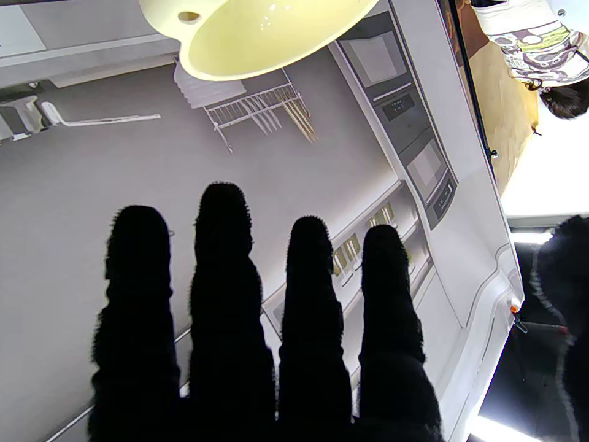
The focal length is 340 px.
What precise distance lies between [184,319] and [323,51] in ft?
2.047

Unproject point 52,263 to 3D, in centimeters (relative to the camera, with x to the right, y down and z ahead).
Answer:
(-26.7, 4.6, 36.1)

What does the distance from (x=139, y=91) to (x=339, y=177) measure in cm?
39.6

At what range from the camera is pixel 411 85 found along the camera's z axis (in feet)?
3.435

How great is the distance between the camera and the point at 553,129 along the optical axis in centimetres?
286.4

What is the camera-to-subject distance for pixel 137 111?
440 millimetres

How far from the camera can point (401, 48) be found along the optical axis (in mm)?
1063

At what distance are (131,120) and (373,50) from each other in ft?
2.431

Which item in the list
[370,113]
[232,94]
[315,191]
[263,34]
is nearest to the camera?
[263,34]

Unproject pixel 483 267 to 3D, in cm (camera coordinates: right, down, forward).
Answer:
(61.2, 15.2, 110.4)

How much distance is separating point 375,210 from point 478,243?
0.558m

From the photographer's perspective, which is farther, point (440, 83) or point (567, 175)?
point (567, 175)

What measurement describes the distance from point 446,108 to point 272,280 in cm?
95.1

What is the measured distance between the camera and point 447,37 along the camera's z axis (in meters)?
1.117

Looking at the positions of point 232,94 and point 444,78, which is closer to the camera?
point 232,94

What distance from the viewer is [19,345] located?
0.334 meters

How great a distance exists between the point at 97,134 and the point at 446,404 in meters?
0.946

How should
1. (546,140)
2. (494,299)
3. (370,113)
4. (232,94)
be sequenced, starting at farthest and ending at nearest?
(546,140) > (494,299) > (370,113) > (232,94)

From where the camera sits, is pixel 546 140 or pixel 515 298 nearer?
pixel 515 298

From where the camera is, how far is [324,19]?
0.215 m

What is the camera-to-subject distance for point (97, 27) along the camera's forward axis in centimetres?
43.2

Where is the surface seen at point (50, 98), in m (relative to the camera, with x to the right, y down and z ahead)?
(-0.289, -0.145, 0.385)

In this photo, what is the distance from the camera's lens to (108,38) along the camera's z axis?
0.437 meters
